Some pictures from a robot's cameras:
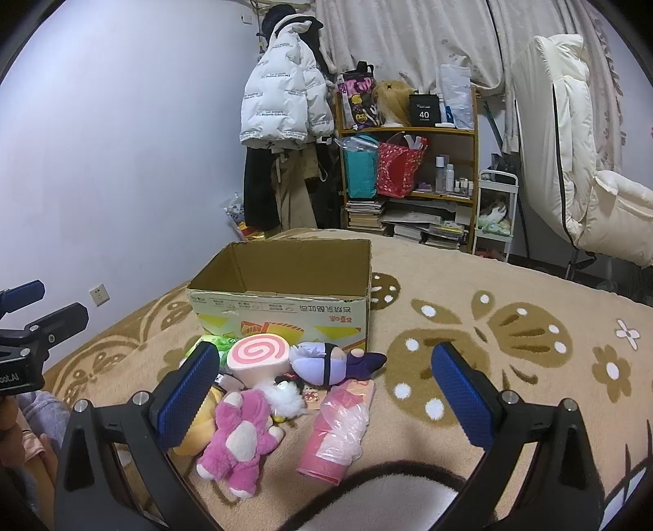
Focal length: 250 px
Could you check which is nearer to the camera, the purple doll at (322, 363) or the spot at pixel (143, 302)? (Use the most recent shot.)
The purple doll at (322, 363)
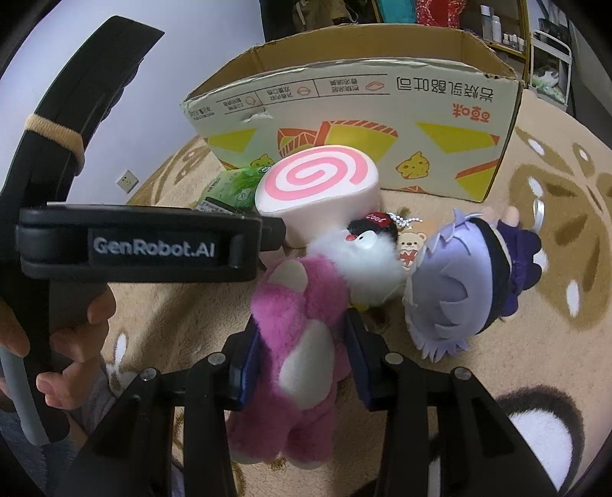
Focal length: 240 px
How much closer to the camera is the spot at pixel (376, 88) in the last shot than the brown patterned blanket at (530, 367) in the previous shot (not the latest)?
14.0 cm
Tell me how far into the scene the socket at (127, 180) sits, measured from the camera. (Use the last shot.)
86.5 cm
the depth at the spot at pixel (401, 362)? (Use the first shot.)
30.8 cm
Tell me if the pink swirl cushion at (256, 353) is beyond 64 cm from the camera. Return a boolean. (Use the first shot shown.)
False
